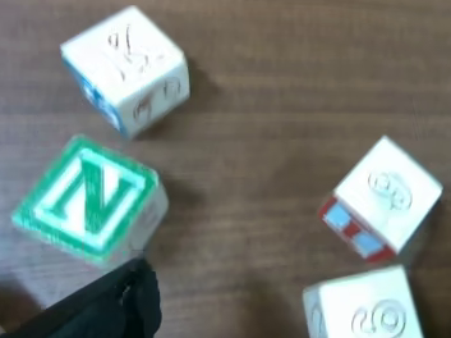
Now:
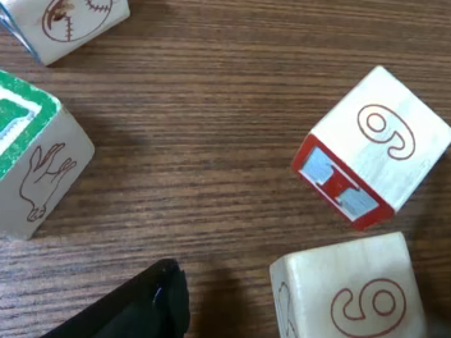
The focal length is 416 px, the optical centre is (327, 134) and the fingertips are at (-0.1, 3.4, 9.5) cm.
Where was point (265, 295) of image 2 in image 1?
[298, 312]
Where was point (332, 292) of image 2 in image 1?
[352, 311]
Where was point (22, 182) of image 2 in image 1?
[132, 235]
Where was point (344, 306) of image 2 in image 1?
[361, 321]
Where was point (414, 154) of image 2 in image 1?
[411, 206]
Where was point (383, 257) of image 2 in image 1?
[389, 285]
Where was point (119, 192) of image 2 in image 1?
[188, 237]
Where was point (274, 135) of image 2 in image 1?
[303, 188]
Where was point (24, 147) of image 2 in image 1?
[136, 212]
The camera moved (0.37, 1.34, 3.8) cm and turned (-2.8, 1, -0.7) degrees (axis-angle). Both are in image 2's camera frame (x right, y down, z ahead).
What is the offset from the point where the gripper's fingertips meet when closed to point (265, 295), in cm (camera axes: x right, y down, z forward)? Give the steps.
Match in image 1: (298, 312)
Lens distortion: small
With the camera's turn undone = (298, 312) rotated by (2.8, -1, 0.7) degrees = (289, 288)
Disparity in x = 289 − 265 = 24 px
Pixels from centre = 289 − 327 = -38 px
Depth = (focal length × move right − pixels from centre × move ahead) / disparity = (416 × 0.37 − (-38) × 3.8) / 24 = (153.92 − (-144.4)) / 24 = 298.32 / 24 = 12.4 cm
Right of the camera = (x − centre x) × depth / focal length = (265 − 327) × 12.4 / 416 = -1.8 cm
Down from the camera = (y − centre y) × depth / focal length = (295 − 134) × 12.4 / 416 = 4.8 cm
Offset = (right, down, depth) − fingertips = (-1.8, 4.8, 12.4) − (-0.1, 3.4, 9.5) = (-1.7, 1.4, 2.9) cm
Is that point where the fingertips would close? no
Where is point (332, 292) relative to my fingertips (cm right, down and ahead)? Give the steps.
Match in image 1: (352, 311)
Lens distortion: small
With the camera's turn undone = (352, 311) rotated by (2.8, -1, 0.7) degrees = (342, 288)
Disparity in x = 342 − 332 = 10 px
Pixels from centre = 342 − 327 = 15 px
Depth = (focal length × move right − pixels from centre × move ahead) / disparity = (416 × 0.37 − 15 × 3.8) / 10 = (153.92 − 57) / 10 = 96.92 / 10 = 9.7 cm
Right of the camera = (x − centre x) × depth / focal length = (332 − 327) × 9.7 / 416 = 0.1 cm
Down from the camera = (y − centre y) × depth / focal length = (292 − 134) × 9.7 / 416 = 3.7 cm
Offset = (right, down, depth) − fingertips = (0.1, 3.7, 9.7) − (-0.1, 3.4, 9.5) = (0.2, 0.3, 0.2) cm
Is that point where the fingertips would close? yes
